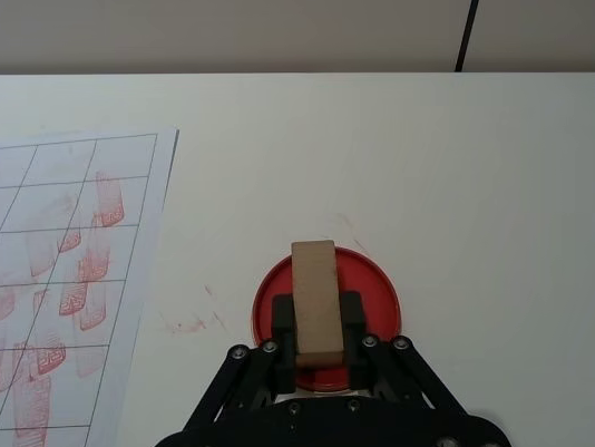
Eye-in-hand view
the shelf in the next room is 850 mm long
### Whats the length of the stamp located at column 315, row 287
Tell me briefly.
It's about 1.9in long.

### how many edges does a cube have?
a cube has 12 edges.

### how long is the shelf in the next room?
850 mm

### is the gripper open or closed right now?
it's closed around a wooden block.

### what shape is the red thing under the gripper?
it's round, like a disc.

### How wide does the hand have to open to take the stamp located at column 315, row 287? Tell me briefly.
My estimate is 0.7in.

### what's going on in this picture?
a black robot gripper is over a white table, with a wooden block between its fingers above a round red object, and a gridded sheet of paper with red smudges lies to the left.

